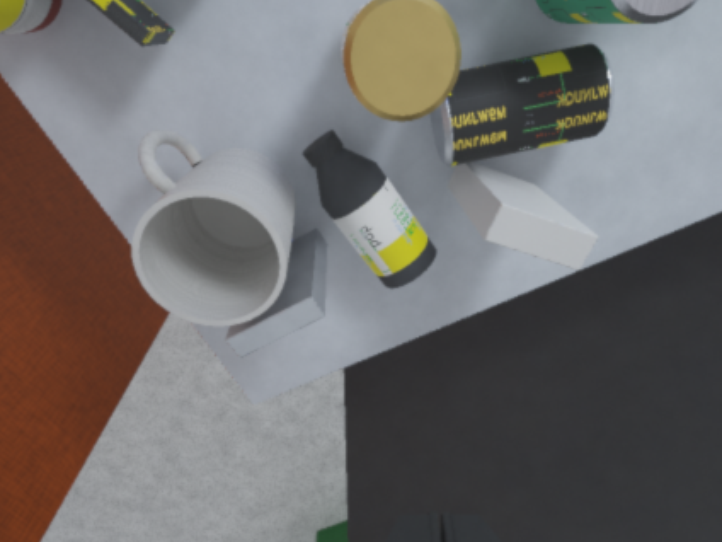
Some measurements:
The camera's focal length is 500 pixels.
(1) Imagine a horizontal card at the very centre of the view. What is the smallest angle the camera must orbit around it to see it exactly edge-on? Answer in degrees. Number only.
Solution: 64
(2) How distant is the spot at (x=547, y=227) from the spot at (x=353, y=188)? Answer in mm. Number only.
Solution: 143
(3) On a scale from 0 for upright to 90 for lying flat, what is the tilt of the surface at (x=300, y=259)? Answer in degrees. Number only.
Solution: 0
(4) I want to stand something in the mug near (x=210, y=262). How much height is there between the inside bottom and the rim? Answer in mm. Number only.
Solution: 121
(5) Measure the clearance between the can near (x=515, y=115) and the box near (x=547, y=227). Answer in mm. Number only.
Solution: 5
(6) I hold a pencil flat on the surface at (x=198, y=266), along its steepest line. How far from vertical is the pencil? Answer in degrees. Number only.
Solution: 1
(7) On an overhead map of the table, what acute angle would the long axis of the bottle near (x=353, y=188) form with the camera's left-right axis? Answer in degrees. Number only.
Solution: 54
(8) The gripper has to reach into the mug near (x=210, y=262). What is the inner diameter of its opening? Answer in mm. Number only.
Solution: 86
